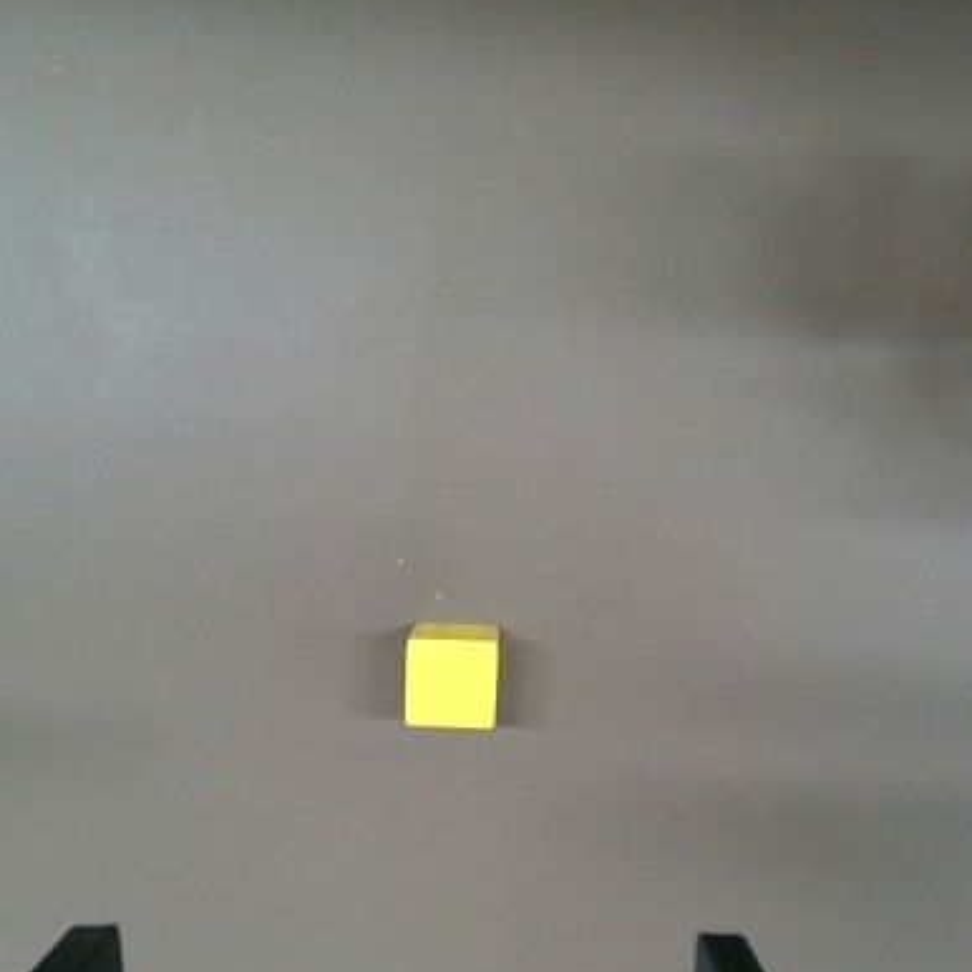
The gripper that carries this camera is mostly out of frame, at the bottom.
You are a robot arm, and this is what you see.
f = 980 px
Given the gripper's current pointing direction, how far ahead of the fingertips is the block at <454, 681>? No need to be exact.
about 15 inches
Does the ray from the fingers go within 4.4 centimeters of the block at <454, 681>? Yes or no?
yes
